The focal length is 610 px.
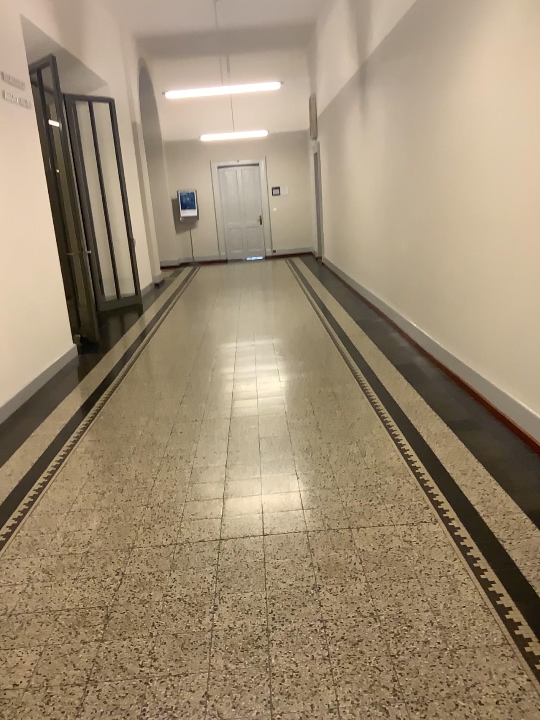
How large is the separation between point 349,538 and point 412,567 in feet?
1.12

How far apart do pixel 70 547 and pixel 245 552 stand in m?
0.84

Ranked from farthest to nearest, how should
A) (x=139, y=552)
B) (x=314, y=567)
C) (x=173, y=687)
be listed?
(x=139, y=552)
(x=314, y=567)
(x=173, y=687)

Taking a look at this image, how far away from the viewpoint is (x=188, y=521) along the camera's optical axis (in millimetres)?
3017

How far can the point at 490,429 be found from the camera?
149 inches

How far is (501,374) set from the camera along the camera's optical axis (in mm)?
3901

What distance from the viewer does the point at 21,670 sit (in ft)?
6.95

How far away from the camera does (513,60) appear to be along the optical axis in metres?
3.38

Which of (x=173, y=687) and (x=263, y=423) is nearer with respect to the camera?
(x=173, y=687)

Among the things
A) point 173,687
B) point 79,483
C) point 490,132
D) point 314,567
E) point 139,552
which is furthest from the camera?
point 490,132

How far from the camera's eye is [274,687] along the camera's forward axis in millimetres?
1967

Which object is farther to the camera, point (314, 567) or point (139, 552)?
point (139, 552)

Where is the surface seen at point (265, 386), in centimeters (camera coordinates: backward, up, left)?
(-500, -21, 3)

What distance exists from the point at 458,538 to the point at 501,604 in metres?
0.45

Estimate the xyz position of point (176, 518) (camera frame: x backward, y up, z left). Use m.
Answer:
(-3.05, -0.79, 0.46)

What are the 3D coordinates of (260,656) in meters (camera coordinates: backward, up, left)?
(-2.08, -1.00, 0.03)

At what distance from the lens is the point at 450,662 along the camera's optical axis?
1.99 metres

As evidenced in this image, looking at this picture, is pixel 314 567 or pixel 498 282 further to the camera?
pixel 498 282

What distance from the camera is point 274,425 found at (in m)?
4.14

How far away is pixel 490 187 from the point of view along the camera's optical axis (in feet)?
12.5

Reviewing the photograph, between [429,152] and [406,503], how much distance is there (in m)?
3.11

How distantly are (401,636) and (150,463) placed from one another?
199 centimetres

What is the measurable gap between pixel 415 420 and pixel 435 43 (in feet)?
9.52
